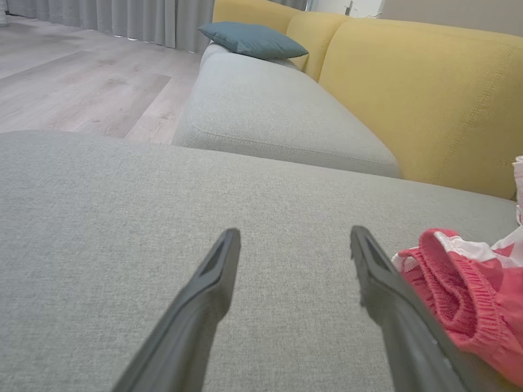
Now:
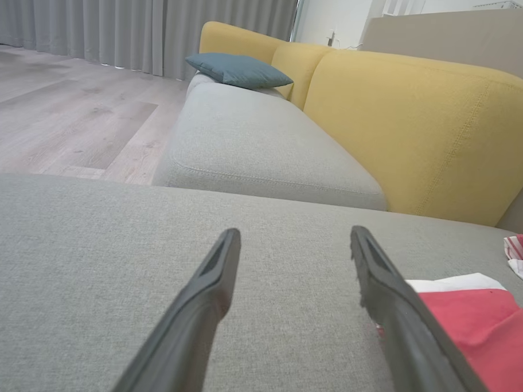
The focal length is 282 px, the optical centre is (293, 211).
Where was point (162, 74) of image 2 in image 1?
[174, 46]
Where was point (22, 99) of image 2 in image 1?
[39, 70]
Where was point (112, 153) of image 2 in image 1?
[128, 124]
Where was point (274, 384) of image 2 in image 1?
[292, 310]
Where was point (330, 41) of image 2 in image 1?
[348, 10]
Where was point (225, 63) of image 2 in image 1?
[239, 32]
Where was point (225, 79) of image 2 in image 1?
[239, 49]
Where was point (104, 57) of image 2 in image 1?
[117, 28]
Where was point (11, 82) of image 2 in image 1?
[27, 53]
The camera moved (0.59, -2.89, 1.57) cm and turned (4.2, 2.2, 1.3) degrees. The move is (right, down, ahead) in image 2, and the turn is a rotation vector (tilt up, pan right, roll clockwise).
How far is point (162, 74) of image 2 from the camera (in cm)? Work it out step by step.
Same point in image 1: (174, 46)
Lens distortion: small
Without the rotation = (174, 46) rotated by (-4.2, -2.2, -1.3) degrees = (163, 73)
Disparity in x = 163 - 162 = 1 px, too small to triangulate
Estimated depth ≈ 318.8 cm
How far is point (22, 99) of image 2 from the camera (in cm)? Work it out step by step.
Same point in image 1: (39, 70)
Lens distortion: too large to triangulate
Estimated depth ≈ 152.7 cm
